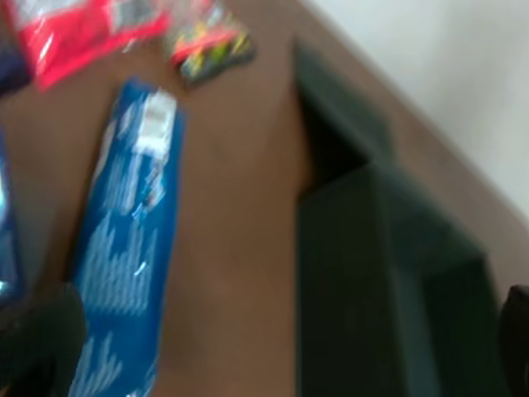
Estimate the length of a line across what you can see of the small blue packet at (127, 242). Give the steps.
Actual size ≈ 4.2 cm
Endpoints: (80, 236), (170, 248)
Apparent size = sqrt((170 - 80)^2 + (248 - 236)^2) = 91 px
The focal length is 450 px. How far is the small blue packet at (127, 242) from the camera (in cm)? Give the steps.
Depth = focal length * actual size / apparent size = 450 * 4.2 / 91 = 20.8 cm
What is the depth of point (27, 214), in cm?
21.5
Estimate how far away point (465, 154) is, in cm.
91.0
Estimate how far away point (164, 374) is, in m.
0.23
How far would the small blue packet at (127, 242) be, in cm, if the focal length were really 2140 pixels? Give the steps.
Depth = focal length * actual size / apparent size = 2140 * 4.2 / 91 = 98.8 cm
